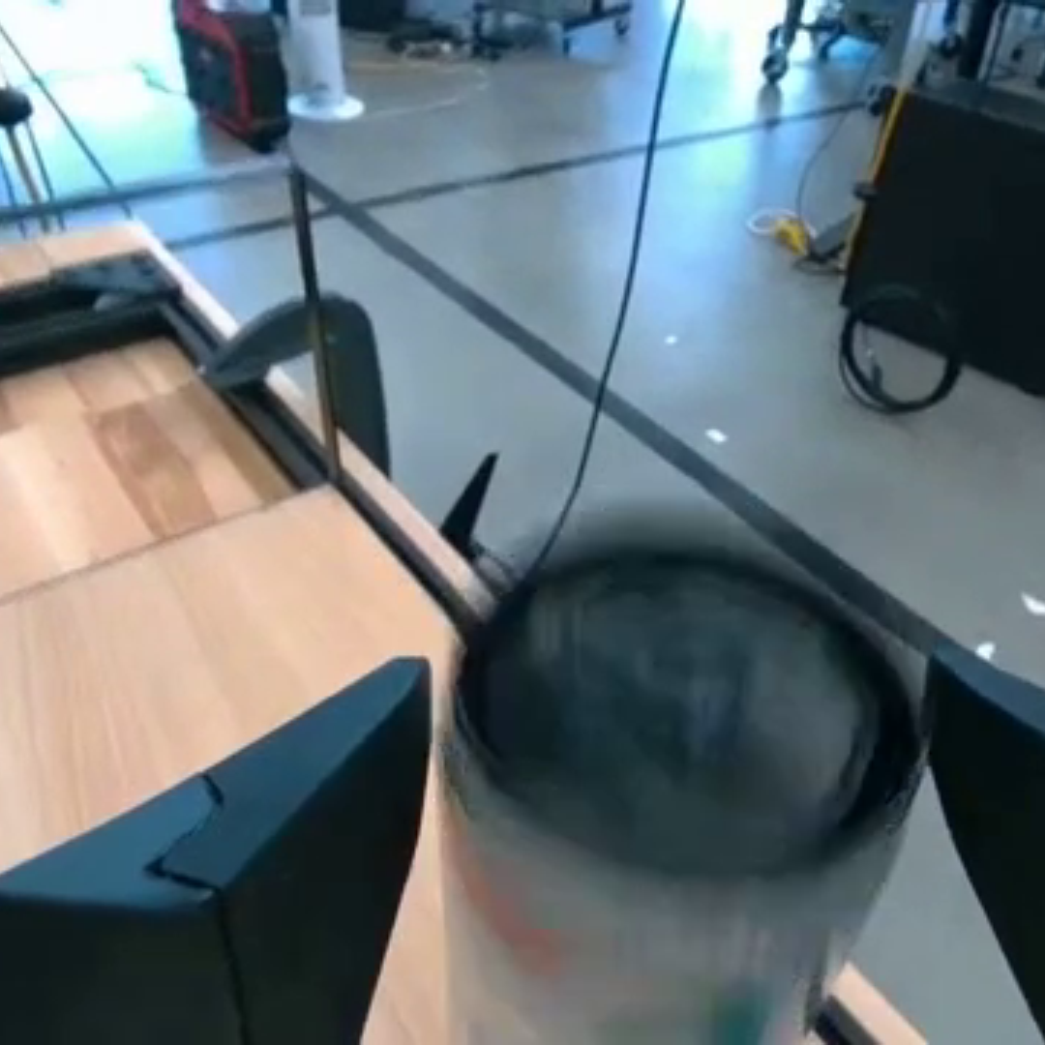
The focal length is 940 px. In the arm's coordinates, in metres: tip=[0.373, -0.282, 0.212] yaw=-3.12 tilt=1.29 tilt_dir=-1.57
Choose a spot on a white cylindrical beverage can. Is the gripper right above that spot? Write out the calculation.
White cylindrical beverage can: at (677, 785)
Where the gripper would land: (689, 686)
Gap right in the image ≈ -0.003 m
Gap up in the image ≈ -0.017 m
Image right, in the arm's axes = (cos(yaw), sin(yaw)) = (cos(-3.12), sin(-3.12)) = (-1.000, -0.022)
Image up, in the arm's axes = (-sin(yaw), cos(yaw)) = (0.022, -1.000)
Move = gap right × image right + gap up × image up = -0.003 × (-1.000, -0.022) + (-0.017) × (0.022, -1.000) = (0.003, 0.017) m
Target = tip + move = (0.373, -0.282) + (0.003, 0.017) = (0.376, -0.265) m
Length of the move = √(0.003² + 0.017²) = 0.017 m
Lined up (within 0.02 m)? 0.017 < 0.02, so yes
